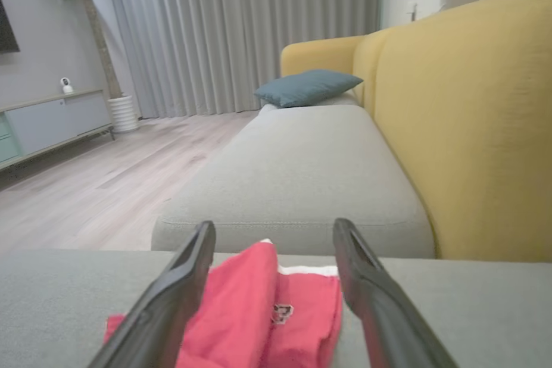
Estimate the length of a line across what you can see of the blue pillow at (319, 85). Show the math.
True size ≈ 51.1 cm
Opposite edges: (263, 99), (356, 76)
Size in the image = sqrt((356 - 263)^2 + (99 - 76)^2) = 96 px
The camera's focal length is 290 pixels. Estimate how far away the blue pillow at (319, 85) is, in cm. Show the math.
Distance from the camera = focal length * true size / size in the image = 290 * 51.1 / 96 = 154.4 cm
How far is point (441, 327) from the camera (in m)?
0.26
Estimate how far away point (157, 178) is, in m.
1.80
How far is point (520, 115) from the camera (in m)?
0.35
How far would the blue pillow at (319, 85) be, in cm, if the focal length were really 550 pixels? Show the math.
Distance from the camera = focal length * true size / size in the image = 550 * 51.1 / 96 = 292.8 cm
